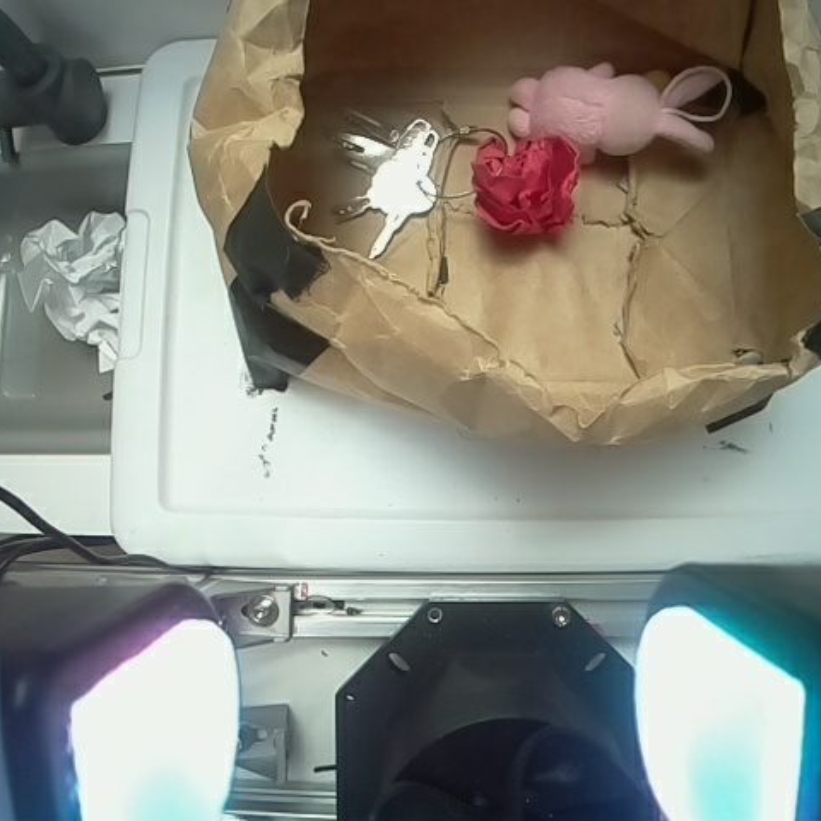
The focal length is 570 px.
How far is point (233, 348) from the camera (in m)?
0.296
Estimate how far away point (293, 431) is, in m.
0.292
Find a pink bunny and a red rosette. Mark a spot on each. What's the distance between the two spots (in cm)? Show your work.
Pink bunny: pixel (606, 106), depth: about 26.8 cm
Red rosette: pixel (524, 185), depth: about 26.4 cm
Gap in the image plane: about 5.9 cm
Depth gap = 26.8 - 26.4 = 0.4 cm
Straight-line distance = sqrt(gap in the image plane^2 + depth gap^2) = sqrt(5.9^2 + 0.4^2) = 5.9 cm
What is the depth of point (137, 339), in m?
0.296
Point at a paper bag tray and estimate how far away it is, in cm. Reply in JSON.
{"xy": [459, 368], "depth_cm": 17.1}
